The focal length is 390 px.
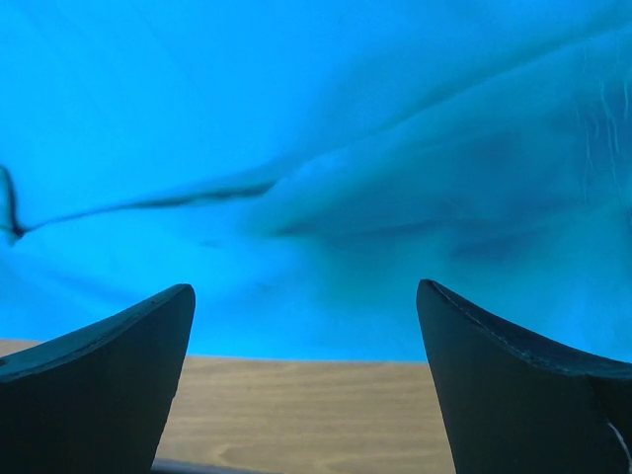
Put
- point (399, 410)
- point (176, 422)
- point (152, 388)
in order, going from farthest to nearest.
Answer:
point (176, 422) > point (399, 410) > point (152, 388)

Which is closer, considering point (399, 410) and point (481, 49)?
point (481, 49)

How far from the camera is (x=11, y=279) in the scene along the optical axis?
331mm

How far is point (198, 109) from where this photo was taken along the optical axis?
18.1cm

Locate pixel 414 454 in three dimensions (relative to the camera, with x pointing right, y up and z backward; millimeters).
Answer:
(58, -130, -234)

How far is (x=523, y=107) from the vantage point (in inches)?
5.13

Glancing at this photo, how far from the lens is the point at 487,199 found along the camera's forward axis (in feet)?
0.490

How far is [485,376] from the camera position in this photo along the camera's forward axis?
8.9 cm

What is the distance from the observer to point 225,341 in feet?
0.832

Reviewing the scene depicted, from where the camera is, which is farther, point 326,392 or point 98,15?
point 326,392

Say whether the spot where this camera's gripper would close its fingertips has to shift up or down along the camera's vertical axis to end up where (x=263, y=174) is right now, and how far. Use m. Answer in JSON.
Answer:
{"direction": "up", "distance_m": 0.050}

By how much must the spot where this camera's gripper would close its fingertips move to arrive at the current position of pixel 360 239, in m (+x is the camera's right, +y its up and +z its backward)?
(0.025, 0.019, -0.030)

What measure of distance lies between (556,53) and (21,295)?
1.355ft

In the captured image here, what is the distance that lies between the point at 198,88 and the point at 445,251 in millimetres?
131

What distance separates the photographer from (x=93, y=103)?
0.204 meters

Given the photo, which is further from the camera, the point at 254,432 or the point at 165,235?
the point at 254,432

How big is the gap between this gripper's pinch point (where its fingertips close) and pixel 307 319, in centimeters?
7.1

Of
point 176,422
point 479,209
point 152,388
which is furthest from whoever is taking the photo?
point 176,422

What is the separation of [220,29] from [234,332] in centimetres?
16.9

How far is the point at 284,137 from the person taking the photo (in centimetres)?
17.0

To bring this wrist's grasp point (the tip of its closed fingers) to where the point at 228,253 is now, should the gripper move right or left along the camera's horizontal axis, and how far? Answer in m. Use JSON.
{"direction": "left", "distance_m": 0.044}

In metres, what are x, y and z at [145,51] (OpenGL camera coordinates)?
(-0.079, 0.086, -0.177)

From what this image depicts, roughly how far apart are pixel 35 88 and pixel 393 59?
202 mm

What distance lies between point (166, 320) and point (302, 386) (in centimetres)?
14.6

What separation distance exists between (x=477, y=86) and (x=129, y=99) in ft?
0.531

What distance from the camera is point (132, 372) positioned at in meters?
0.100

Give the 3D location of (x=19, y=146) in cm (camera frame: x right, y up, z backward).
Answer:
(-19.0, 5.9, -24.5)
